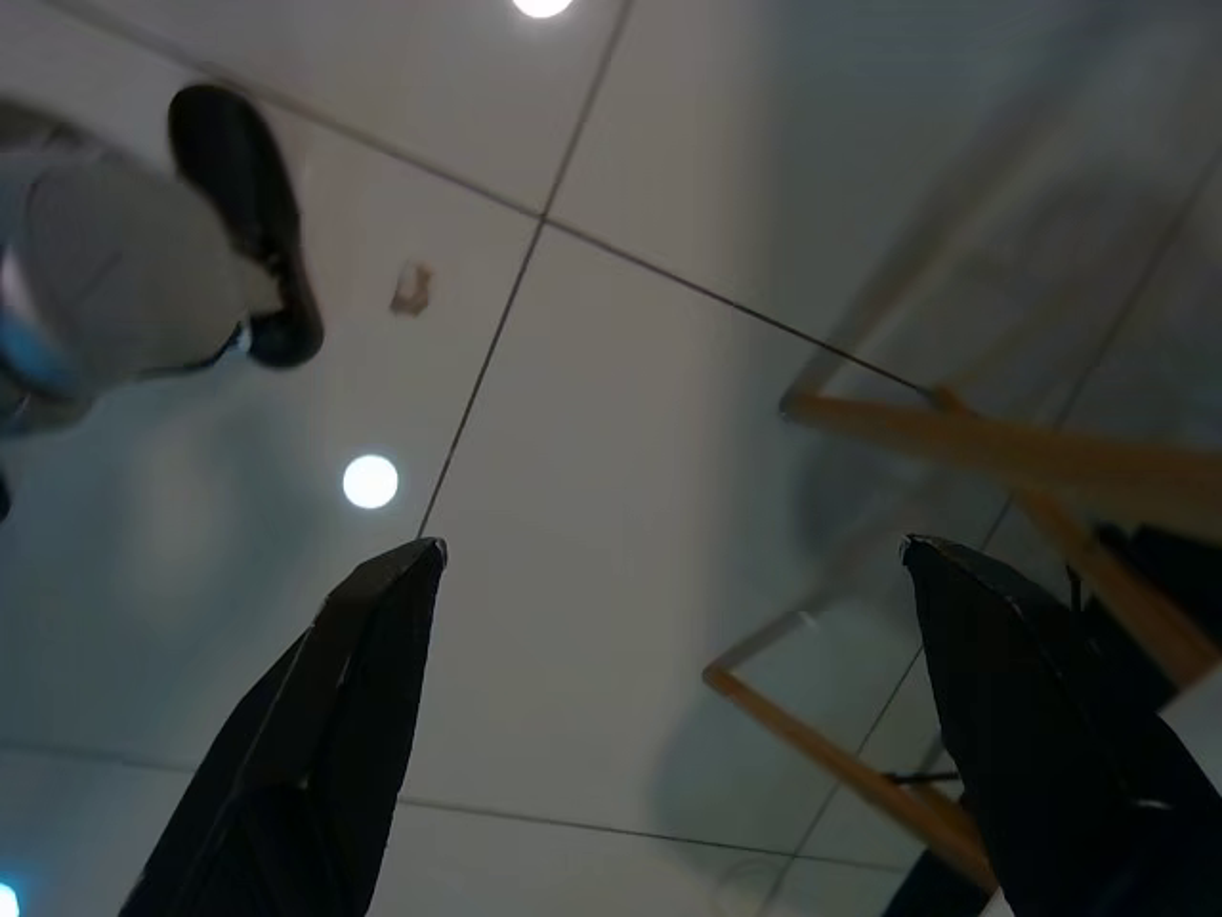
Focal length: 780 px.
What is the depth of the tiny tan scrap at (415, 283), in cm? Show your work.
True size ≈ 4.3 cm
Edge pixels: (406, 314), (422, 262)
Apparent size = sqrt((422 - 406)^2 + (314 - 262)^2) = 54 px
Distance from the camera = focal length * true size / apparent size = 780 * 4.3 / 54 = 62.1 cm
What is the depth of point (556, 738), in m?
0.832
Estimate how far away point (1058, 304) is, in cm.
83.6
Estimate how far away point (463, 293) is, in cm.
64.3
